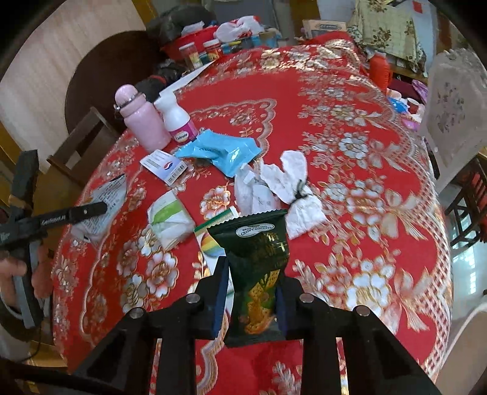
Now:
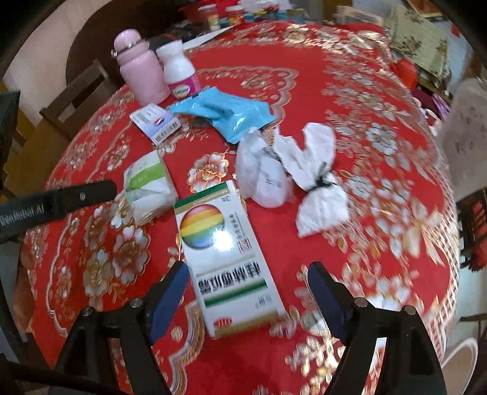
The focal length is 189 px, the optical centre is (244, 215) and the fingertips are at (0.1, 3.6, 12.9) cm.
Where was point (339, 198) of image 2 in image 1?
[315, 204]
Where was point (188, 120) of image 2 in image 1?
[192, 161]
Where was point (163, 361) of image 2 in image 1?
[196, 354]
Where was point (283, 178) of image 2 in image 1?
[272, 198]
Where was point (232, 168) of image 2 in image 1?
[233, 196]
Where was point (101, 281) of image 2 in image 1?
[138, 300]
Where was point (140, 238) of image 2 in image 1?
[168, 260]
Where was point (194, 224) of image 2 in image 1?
[211, 241]
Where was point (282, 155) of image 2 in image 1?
[268, 181]
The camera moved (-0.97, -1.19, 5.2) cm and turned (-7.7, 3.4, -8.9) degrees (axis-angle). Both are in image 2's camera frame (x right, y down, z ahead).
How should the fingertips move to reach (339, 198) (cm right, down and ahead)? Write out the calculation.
In image 1: (315, 204)
Lens distortion: too large to triangulate
Depth by eye ≈ 13.0 cm
Right of the camera ≈ 7.2 cm
Down from the camera ≈ -1.3 cm
Offset = (right, down, depth) - fingertips = (7.2, -1.3, 13.0) - (0.1, 3.6, 12.9) = (7.1, -4.9, 0.1) cm
Is that point where the fingertips would close? no
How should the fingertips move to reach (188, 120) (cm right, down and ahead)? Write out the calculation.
In image 1: (192, 161)
Lens distortion: too large to triangulate
Depth by eye ≈ 23.8 cm
Right of the camera ≈ -8.1 cm
Down from the camera ≈ -13.8 cm
Offset = (right, down, depth) - fingertips = (-8.1, -13.8, 23.8) - (0.1, 3.6, 12.9) = (-8.2, -17.4, 10.9) cm
Is that point where the fingertips would close? no
